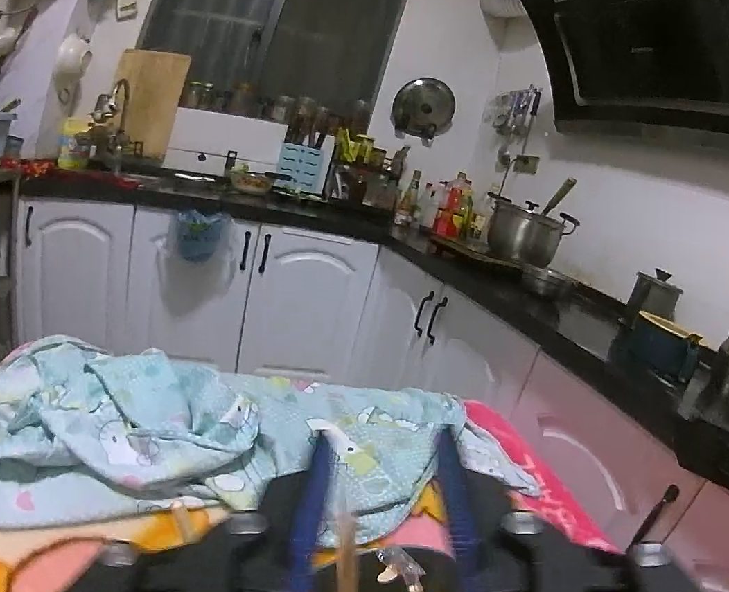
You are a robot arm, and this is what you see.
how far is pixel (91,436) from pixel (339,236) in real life About 112 centimeters
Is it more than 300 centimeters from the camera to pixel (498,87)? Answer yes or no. No
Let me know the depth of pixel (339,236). About 140 centimeters
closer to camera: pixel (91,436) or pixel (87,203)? Pixel (91,436)
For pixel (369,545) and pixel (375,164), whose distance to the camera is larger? Pixel (375,164)
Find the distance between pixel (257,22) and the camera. About 169 centimeters
